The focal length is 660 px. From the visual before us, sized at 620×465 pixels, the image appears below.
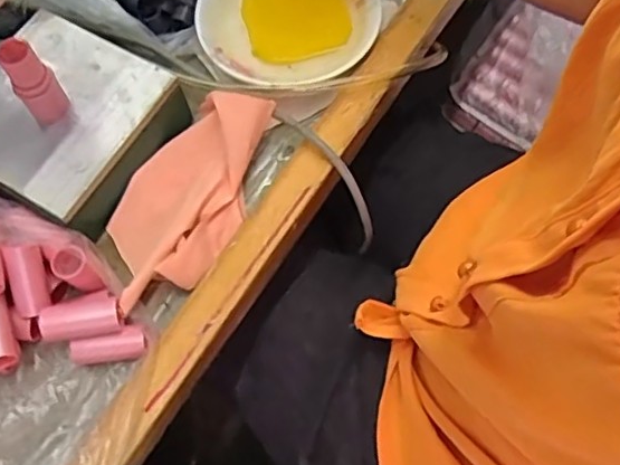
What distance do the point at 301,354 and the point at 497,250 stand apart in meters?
0.212

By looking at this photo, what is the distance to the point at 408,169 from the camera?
0.555 m

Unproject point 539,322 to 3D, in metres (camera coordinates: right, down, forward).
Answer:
(0.083, 0.033, 0.240)

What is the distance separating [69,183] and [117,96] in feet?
0.226

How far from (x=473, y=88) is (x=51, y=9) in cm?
48.8

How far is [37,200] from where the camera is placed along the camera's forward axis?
1.343ft

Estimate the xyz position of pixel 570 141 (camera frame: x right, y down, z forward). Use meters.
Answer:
(0.135, -0.047, 0.343)

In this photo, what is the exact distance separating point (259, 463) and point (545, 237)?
845 mm

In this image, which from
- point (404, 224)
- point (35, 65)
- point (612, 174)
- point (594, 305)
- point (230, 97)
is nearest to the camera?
point (594, 305)

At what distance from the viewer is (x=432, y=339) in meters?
0.375

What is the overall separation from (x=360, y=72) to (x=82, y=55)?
0.634ft

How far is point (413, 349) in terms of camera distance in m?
0.432

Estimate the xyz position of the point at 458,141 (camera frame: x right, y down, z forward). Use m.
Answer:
(0.128, -0.078, 0.571)

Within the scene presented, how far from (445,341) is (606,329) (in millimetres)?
162

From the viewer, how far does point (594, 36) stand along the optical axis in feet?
0.963

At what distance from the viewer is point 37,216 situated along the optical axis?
407mm

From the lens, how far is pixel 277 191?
0.440 meters

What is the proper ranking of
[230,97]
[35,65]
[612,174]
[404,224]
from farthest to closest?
[404,224] → [230,97] → [35,65] → [612,174]

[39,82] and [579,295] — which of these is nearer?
[579,295]

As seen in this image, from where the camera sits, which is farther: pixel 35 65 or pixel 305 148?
pixel 305 148

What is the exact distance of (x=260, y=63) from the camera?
48.4 cm

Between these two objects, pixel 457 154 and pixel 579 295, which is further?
pixel 457 154

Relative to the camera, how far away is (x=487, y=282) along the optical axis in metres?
0.288
